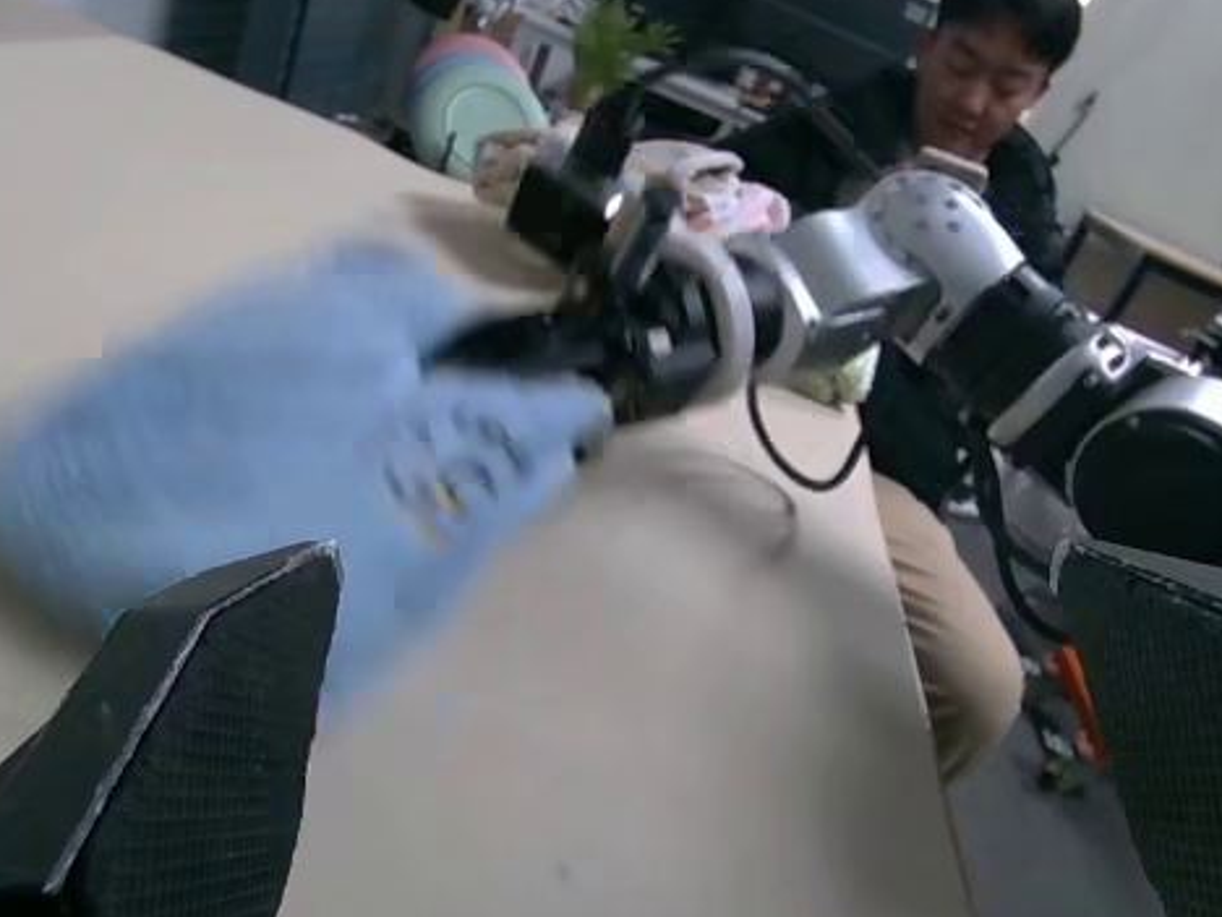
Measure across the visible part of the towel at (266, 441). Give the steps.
Actual span ≈ 11.4 cm
Edge pixels: (157, 332), (439, 615)
Apparent span = √((439 - 157)² + (615 - 332)²) = 400 px
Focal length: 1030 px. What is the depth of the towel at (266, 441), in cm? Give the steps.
Depth = focal length × actual span / apparent span = 1030 × 11.4 / 400 = 29.4 cm
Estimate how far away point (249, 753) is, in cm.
7.9
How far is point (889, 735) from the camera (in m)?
0.36
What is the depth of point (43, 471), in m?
0.25
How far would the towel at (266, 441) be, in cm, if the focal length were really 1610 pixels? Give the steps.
Depth = focal length × actual span / apparent span = 1610 × 11.4 / 400 = 45.9 cm
